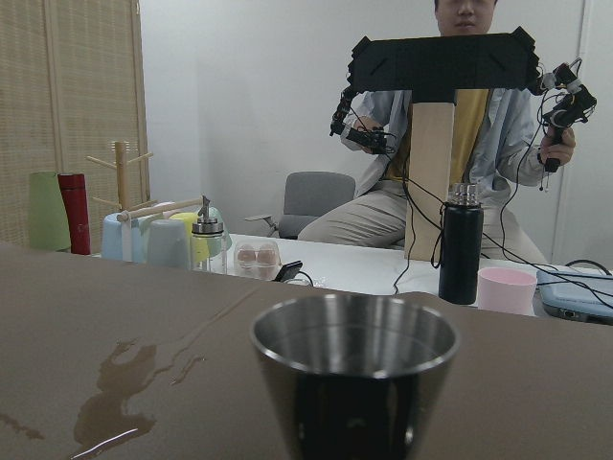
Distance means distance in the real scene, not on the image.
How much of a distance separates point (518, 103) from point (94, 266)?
1.397 meters

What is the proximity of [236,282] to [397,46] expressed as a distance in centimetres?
76.7

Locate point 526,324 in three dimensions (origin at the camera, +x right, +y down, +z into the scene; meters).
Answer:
(0.245, 0.103, 0.498)

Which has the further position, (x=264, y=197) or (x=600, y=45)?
(x=264, y=197)

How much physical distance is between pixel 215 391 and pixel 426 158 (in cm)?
89.7

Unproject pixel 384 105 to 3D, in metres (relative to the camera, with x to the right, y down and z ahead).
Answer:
(0.280, -0.457, 1.609)

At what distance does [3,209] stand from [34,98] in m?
0.392

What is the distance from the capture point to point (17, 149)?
1.474 m

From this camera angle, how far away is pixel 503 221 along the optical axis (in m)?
1.325

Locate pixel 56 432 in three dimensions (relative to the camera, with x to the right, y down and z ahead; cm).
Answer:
(-17.2, 13.7, 30.3)

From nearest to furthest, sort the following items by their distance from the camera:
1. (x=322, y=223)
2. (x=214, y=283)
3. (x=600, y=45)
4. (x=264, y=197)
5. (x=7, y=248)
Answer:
(x=214, y=283), (x=7, y=248), (x=322, y=223), (x=600, y=45), (x=264, y=197)

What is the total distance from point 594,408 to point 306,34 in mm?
2459

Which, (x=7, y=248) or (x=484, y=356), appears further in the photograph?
(x=7, y=248)

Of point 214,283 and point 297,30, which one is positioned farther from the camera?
point 297,30

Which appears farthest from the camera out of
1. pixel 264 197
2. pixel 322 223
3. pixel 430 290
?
pixel 264 197

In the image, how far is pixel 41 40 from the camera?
1517 mm

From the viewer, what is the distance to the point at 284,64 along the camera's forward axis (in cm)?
252.2

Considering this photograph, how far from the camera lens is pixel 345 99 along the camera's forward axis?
1268mm

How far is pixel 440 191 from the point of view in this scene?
3.647 ft

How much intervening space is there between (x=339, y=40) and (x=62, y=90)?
1433 millimetres

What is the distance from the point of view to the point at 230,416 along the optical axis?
32.6cm

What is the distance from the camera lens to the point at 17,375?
0.375 m

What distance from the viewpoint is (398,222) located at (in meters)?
1.488
